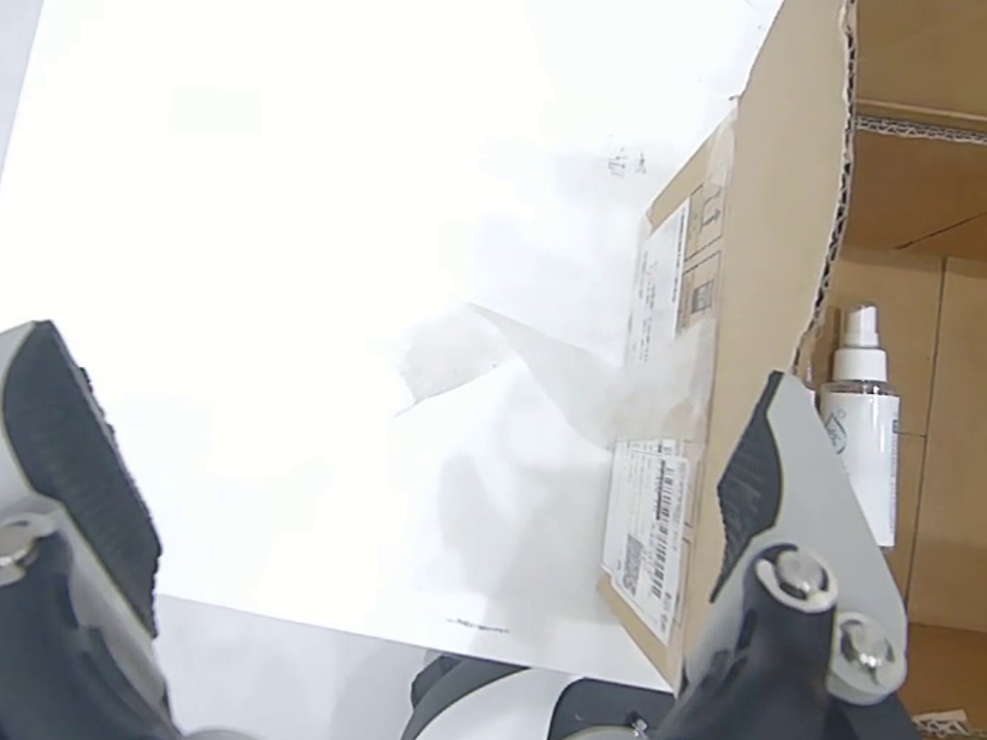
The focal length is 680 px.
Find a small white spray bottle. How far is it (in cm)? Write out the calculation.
Location: (857, 403)
Edge pixels: (841, 333), (894, 544)
Apparent size = √((894 − 841)² + (544 − 333)²) = 218 px
Physical size ≈ 11.8 cm
Distance from the camera = focal length × physical size ÷ apparent size = 680 × 11.8 ÷ 218 = 36.8 cm
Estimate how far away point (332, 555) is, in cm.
41.3
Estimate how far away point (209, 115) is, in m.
0.44
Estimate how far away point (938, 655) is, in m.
0.34
